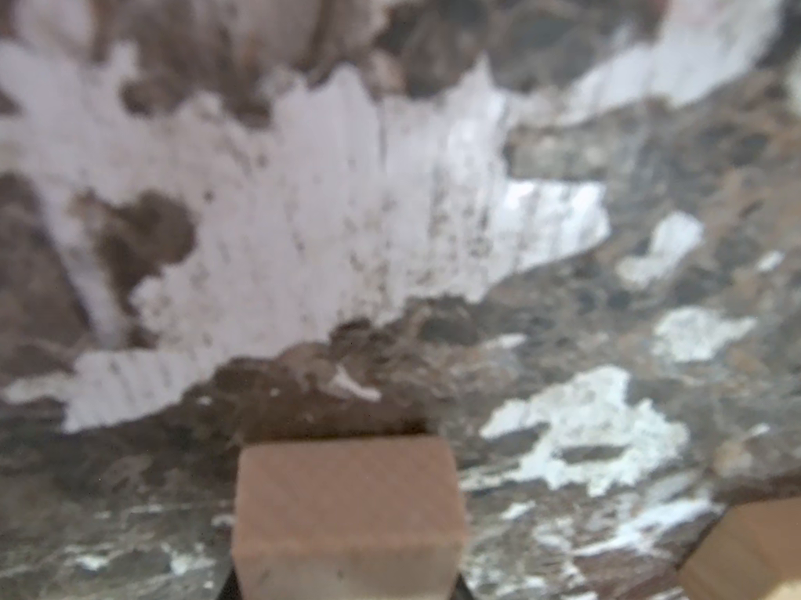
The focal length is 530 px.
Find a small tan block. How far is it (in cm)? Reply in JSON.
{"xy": [349, 534], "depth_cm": 6.2}
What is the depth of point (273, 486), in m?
0.065
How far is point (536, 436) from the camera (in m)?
0.078
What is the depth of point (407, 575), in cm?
6.7
